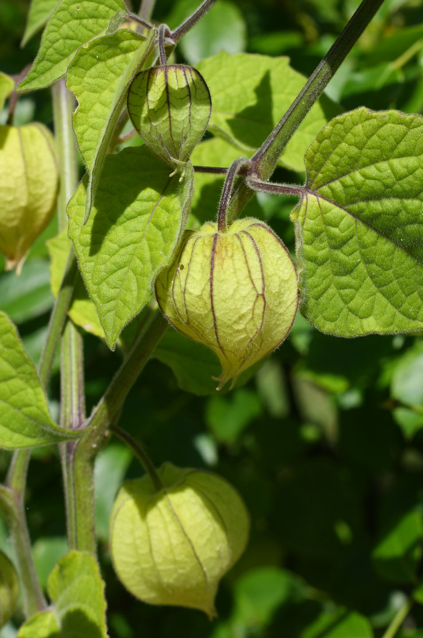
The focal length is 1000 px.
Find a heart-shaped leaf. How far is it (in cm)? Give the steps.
Pixel: (129, 233)
Opposite edges: (110, 346), (148, 149)
Apparent size = √((148 − 110)² + (346 − 149)²) = 201 px
Real size ≈ 4.6 cm
Depth = focal length × real size ÷ apparent size = 1000 × 4.6 ÷ 201 = 22.9 cm
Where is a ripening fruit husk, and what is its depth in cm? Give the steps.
Pixel: (232, 293)
Opposite edges: (215, 224), (232, 385)
Apparent size = √((232 − 215)² + (385 − 224)²) = 162 px
Real size ≈ 3.8 cm
Depth = focal length × real size ÷ apparent size = 1000 × 3.8 ÷ 162 = 23.5 cm
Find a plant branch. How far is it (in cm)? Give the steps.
Pixel: (124, 380)
Opposite edges: (86, 446), (161, 314)
Apparent size = √((161 − 86)² + (446 − 314)²) = 152 px
Real size ≈ 4.2 cm
Depth = focal length × real size ÷ apparent size = 1000 × 4.2 ÷ 152 = 27.6 cm
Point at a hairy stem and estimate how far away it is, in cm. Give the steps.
Pixel: (72, 358)
Opposite edges: (62, 83), (82, 549)
Apparent size = √((82 − 62)² + (549 − 83)²) = 466 px
Real size ≈ 14.2 cm
Depth = focal length × real size ÷ apparent size = 1000 × 14.2 ÷ 466 = 30.5 cm
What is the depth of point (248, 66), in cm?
31.0
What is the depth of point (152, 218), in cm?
23.1
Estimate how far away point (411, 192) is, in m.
0.237
